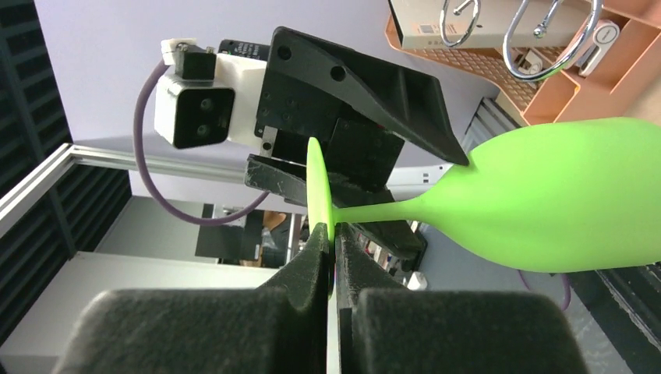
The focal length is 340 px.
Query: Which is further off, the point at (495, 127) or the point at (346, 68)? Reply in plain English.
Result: Comparing how far the point at (495, 127) and the point at (346, 68) are from the camera, the farther is the point at (495, 127).
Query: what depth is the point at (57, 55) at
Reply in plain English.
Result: The point at (57, 55) appears at a camera distance of 66.5 centimetres.
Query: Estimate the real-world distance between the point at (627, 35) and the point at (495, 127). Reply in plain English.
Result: Measured in 3D, the distance from the point at (627, 35) to the point at (495, 127) is 32.6 centimetres.
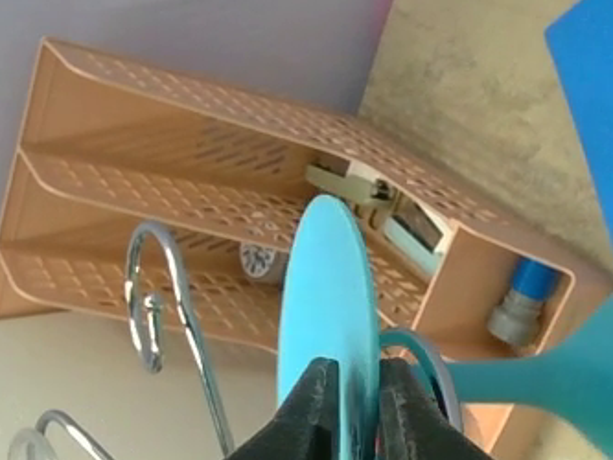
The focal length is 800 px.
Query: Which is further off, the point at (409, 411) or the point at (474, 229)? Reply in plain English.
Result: Comparing how far the point at (409, 411) and the point at (474, 229) are from the camera, the farther is the point at (474, 229).
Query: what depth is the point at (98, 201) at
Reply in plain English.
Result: The point at (98, 201) appears at a camera distance of 55.0 centimetres.
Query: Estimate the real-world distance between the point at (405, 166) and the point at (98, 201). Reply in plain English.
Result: Measured in 3D, the distance from the point at (405, 166) to the point at (98, 201) is 22.3 centimetres.
